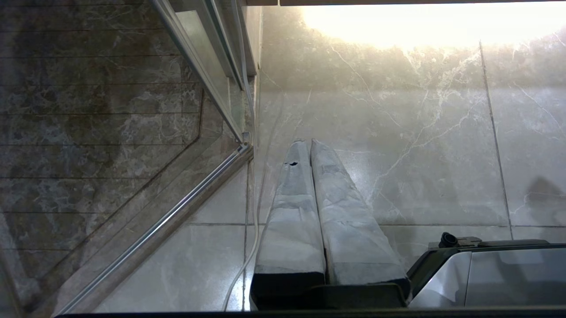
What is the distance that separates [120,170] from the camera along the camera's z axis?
25.81 inches

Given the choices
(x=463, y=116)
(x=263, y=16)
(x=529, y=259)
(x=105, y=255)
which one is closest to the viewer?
(x=529, y=259)

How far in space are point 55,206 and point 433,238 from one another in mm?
831

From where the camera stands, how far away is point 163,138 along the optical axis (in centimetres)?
67.5

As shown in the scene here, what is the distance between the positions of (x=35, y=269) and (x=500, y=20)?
49.58 inches

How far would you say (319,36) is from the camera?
757mm

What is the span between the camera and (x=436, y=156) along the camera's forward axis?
0.669 m

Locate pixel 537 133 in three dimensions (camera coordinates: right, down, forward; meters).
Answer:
(0.597, -0.073, 0.674)

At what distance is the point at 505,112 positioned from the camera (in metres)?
0.687

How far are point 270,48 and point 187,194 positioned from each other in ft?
1.402

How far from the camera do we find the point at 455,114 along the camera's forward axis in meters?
0.690

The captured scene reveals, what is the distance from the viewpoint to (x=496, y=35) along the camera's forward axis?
0.735 m

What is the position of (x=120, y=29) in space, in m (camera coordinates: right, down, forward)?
(-0.423, -0.351, 0.751)

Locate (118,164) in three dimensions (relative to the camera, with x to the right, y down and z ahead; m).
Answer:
(-0.375, 0.002, 0.660)

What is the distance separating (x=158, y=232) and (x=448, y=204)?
633 millimetres

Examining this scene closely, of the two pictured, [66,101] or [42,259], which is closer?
[42,259]

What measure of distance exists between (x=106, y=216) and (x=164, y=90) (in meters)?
0.320

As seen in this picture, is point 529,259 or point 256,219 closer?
point 529,259

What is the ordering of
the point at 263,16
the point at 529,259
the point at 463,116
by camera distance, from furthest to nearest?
the point at 263,16
the point at 463,116
the point at 529,259

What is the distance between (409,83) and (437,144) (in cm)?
16.5

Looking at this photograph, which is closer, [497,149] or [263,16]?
[497,149]

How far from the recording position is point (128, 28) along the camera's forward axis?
0.751 meters

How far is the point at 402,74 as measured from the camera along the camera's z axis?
719mm
